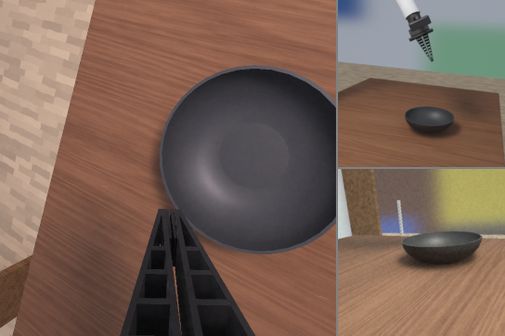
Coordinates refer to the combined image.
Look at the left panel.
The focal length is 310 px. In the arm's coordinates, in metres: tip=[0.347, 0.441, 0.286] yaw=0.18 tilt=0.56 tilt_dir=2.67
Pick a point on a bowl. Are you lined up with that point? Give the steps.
Bowl: pixel (259, 160)
Going straight down, the gripper lands at: (252, 156)
Gap right in the picture ≈ 0.006 m
Gap up in the picture ≈ -0.004 m
Picture right, in the arm's axes = (cos(yaw), sin(yaw)) = (cos(0.18), sin(0.18)) = (0.984, 0.179)
Picture up, in the arm's axes = (-sin(yaw), cos(yaw)) = (-0.179, 0.984)
Move = gap right × picture right + gap up × picture up = 0.006 × (0.984, 0.179) + (-0.004) × (-0.179, 0.984) = (0.007, -0.003) m
Goal = tip + move = (0.347, 0.441) + (0.007, -0.003) = (0.354, 0.438) m
Distance to move = √(0.007² + (-0.003)²) = 0.008 m
Lined up (within 0.02 m)? 0.008 < 0.02, so yes
